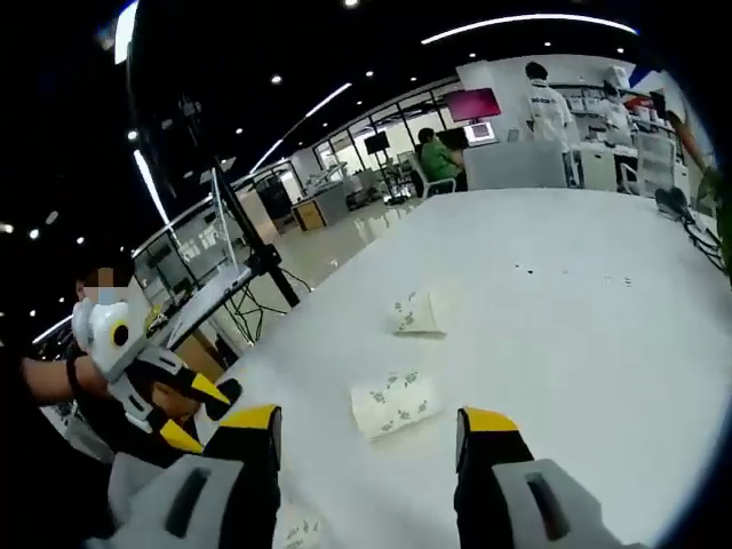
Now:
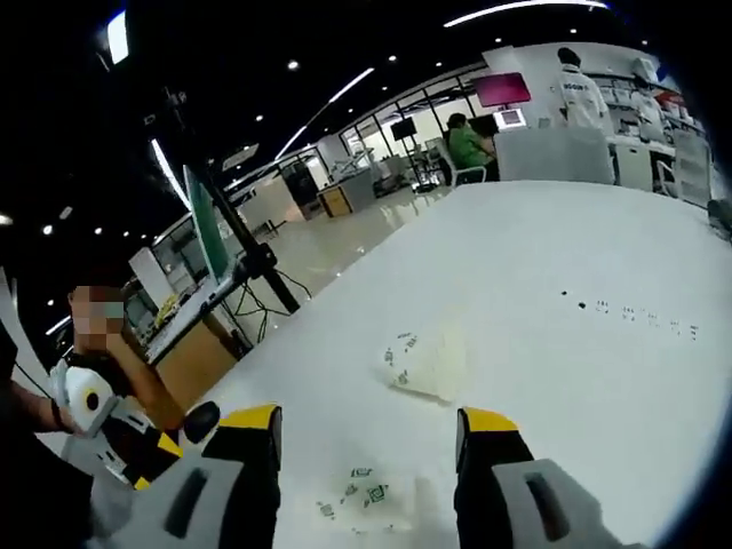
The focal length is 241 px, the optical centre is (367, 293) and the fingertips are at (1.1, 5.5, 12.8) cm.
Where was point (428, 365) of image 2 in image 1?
[424, 310]
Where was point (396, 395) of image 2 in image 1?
[401, 338]
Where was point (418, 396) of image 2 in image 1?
[418, 336]
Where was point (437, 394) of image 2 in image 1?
[433, 330]
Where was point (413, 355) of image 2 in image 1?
[415, 303]
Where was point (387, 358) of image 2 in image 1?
[396, 307]
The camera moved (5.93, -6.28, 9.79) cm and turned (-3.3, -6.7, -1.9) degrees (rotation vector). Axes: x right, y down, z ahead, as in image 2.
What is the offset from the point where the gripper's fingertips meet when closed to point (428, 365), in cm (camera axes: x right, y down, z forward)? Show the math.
In image 1: (424, 310)
Lens distortion: small
With the camera's turn undone = (424, 310) rotated by (3.3, 6.7, 1.9) degrees = (454, 299)
Disparity in y = 299 − 365 = -66 px
Pixels from centre = 299 − 293 = 6 px
Depth = (focal length × move down − pixels from centre × move ahead) / disparity = (241 × (-6.28) − 6 × 9.79) / (-66) = (-1513.48 − 58.74) / (-66) = -1572.22 / (-66) = 23.8 cm
Right of the camera ≈ 6.4 cm
Down from the camera ≈ 7.5 cm
Offset = (right, down, depth) − fingertips = (6.4, 7.5, 23.8) − (1.1, 5.5, 12.8) = (5.3, 2.0, 11.0) cm
Is that point where the fingertips would close? no
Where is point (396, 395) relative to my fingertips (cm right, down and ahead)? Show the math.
In image 1: (401, 338)
Lens distortion: small
With the camera's turn undone = (401, 338) rotated by (3.3, 6.7, 1.9) degrees = (429, 326)
Disparity in y = 326 − 395 = -69 px
Pixels from centre = 326 − 293 = 33 px
Depth = (focal length × move down − pixels from centre × move ahead) / disparity = (241 × (-6.28) − 33 × 9.79) / (-69) = (-1513.48 − 323.07) / (-69) = -1836.55 / (-69) = 26.6 cm
Right of the camera ≈ 3.4 cm
Down from the camera ≈ 12.0 cm
Offset = (right, down, depth) − fingertips = (3.4, 12.0, 26.6) − (1.1, 5.5, 12.8) = (2.3, 6.5, 13.8) cm
Is that point where the fingertips would close? no
